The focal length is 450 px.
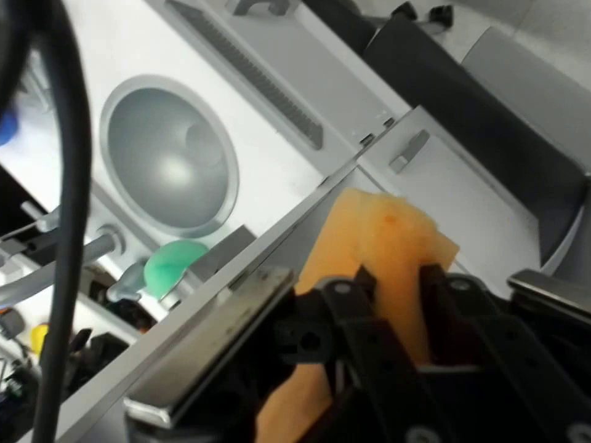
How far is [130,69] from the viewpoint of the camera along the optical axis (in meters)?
0.423

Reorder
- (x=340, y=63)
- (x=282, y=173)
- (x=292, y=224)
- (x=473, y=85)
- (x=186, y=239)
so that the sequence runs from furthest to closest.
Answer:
(x=473, y=85) > (x=340, y=63) > (x=186, y=239) > (x=282, y=173) > (x=292, y=224)

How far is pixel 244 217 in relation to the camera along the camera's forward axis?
0.428 metres

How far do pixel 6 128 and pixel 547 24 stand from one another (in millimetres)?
1093

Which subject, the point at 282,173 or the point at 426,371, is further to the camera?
the point at 282,173

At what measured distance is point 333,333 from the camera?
11.2 cm

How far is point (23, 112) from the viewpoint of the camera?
50.1 centimetres

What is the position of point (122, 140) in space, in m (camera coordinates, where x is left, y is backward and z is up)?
(0.173, -0.464, 0.082)

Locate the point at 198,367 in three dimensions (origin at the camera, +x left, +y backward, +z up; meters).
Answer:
(0.020, -0.093, -0.030)

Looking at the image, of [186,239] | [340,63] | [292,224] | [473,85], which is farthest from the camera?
[473,85]

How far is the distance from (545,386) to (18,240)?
4.570 feet

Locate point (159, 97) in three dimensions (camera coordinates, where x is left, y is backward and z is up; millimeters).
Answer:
(126, -425, 115)

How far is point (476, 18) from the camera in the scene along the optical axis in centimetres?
107.6

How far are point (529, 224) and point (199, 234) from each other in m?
0.481

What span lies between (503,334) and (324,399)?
48 millimetres

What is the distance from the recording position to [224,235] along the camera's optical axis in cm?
44.5

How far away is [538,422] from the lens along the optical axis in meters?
0.074

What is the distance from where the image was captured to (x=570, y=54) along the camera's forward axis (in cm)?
102.3

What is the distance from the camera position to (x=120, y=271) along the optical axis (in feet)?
1.724

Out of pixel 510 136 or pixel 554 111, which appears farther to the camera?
pixel 510 136

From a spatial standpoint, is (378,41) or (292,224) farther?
(378,41)

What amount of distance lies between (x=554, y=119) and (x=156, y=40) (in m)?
0.421

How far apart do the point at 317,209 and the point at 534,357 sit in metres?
0.280
